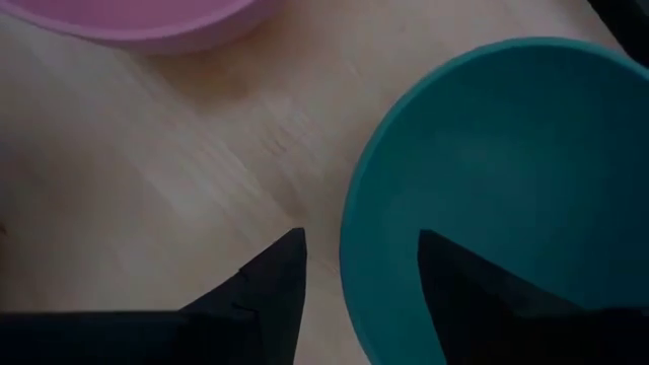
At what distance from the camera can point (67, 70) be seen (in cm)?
16.3

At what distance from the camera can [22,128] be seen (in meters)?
0.163

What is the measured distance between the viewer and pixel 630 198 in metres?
0.144

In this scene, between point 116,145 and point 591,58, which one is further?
point 116,145

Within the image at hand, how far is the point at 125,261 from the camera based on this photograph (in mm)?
170

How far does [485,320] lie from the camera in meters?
0.063

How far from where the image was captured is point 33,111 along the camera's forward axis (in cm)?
16.3

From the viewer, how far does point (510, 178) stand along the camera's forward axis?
0.166 metres

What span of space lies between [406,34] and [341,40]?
3.6cm

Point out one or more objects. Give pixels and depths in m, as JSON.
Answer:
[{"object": "teal bowl", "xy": [507, 193], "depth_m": 0.168}]

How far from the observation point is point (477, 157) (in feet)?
0.537

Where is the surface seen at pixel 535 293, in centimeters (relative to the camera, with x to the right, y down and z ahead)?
(4.0, 2.1, 6.3)

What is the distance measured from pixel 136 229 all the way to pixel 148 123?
0.055 metres

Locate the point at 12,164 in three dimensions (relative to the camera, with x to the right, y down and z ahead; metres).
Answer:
(-0.157, -0.009, 0.163)

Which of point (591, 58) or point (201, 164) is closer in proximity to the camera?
point (591, 58)

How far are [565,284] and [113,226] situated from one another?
230 millimetres

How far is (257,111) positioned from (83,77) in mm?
88

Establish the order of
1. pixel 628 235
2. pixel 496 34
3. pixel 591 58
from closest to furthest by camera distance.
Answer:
pixel 591 58 < pixel 628 235 < pixel 496 34
